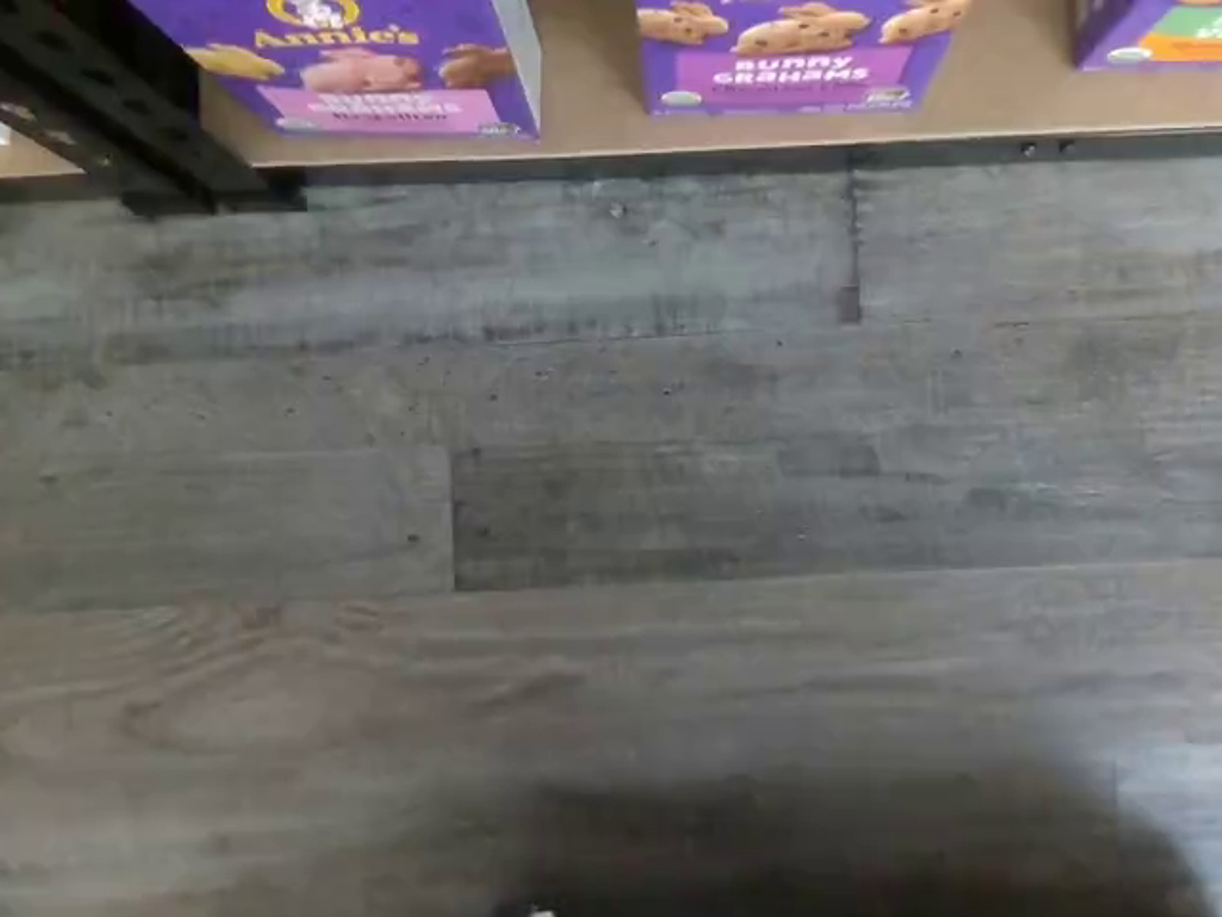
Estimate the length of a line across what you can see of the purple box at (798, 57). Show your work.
Physical size ≈ 13.5 cm
Edges: (642, 57), (940, 57)
Size in pixels = 940 - 642 = 298 px
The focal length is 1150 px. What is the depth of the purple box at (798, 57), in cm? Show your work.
Distance from the camera = focal length · physical size / size in pixels = 1150 · 13.5 / 298 = 52.1 cm
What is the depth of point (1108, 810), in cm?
63.9
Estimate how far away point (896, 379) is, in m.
0.66
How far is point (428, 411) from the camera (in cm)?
67.3
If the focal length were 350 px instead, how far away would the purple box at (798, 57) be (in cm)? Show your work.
Distance from the camera = focal length · physical size / size in pixels = 350 · 13.5 / 298 = 15.9 cm
